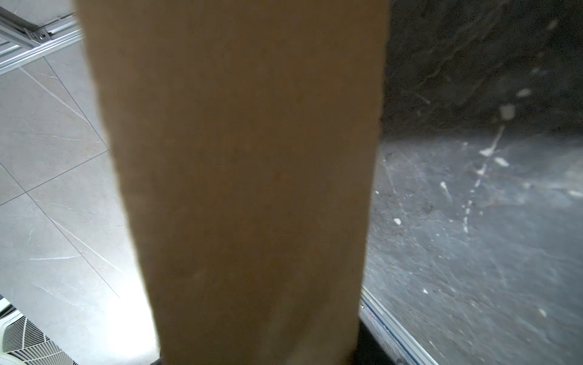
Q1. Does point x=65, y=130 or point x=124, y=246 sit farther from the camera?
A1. Point x=124, y=246.

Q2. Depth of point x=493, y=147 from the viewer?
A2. Roughly 0.085 meters.

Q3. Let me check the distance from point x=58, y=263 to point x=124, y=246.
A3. Roughly 0.190 meters.

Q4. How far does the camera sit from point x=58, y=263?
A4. Roughly 0.652 meters.

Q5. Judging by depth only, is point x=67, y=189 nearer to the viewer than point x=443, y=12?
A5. Nope.

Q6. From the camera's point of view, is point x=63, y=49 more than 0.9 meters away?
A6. Nope.

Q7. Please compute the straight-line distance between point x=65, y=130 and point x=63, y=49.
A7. Roughly 0.204 meters.

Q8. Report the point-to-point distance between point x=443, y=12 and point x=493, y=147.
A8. Roughly 0.055 meters.

